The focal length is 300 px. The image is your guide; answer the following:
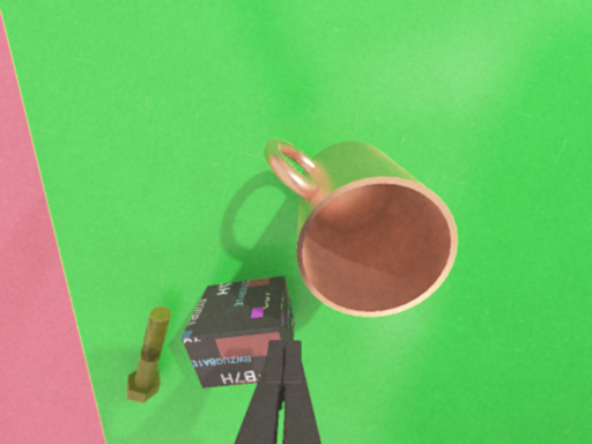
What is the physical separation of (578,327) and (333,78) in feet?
1.135

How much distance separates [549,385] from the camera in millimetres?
336

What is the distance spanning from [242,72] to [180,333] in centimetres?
26.6

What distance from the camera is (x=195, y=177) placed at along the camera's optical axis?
0.823ft

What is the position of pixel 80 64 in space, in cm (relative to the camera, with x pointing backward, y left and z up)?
(-21.9, 15.9, 11.6)

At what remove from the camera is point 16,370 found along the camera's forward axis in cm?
169.1

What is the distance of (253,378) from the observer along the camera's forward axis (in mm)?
246

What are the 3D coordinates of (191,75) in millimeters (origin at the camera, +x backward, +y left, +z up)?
(-220, 77, 108)

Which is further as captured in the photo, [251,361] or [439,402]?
[439,402]

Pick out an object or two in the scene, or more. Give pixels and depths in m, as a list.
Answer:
- mug [364, 228]: 0.261 m
- box [237, 330]: 0.228 m
- bolt [149, 357]: 0.304 m

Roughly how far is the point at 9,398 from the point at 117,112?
249.8cm

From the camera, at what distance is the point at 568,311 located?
29.5cm

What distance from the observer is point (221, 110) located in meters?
0.229

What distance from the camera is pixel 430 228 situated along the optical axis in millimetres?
174

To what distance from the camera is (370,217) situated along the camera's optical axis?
25.7 cm

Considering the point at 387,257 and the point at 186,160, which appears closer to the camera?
the point at 387,257

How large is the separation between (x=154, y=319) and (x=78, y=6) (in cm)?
25.3

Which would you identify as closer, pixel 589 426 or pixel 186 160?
pixel 186 160
